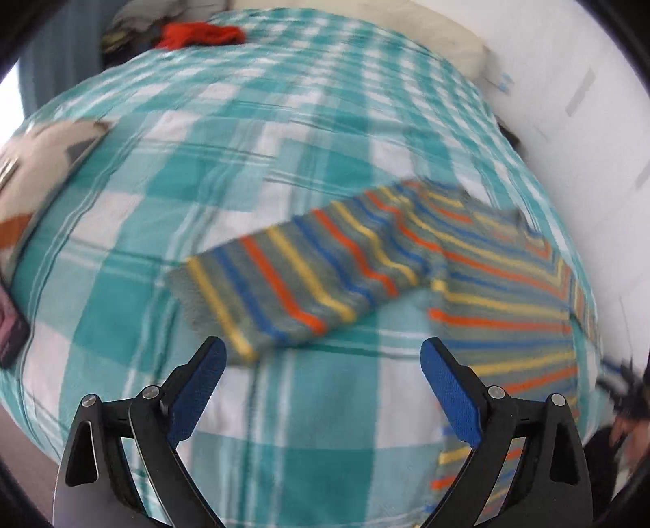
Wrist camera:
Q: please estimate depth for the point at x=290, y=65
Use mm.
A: I'd estimate 586mm.
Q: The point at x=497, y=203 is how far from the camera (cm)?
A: Depth: 40.3cm.
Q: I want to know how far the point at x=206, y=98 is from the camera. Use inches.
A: I'd estimate 14.1in.
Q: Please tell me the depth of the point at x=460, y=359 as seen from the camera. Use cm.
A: Maybe 21.5cm.
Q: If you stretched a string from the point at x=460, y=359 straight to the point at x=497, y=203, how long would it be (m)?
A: 0.363m
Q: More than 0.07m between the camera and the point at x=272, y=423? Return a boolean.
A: True
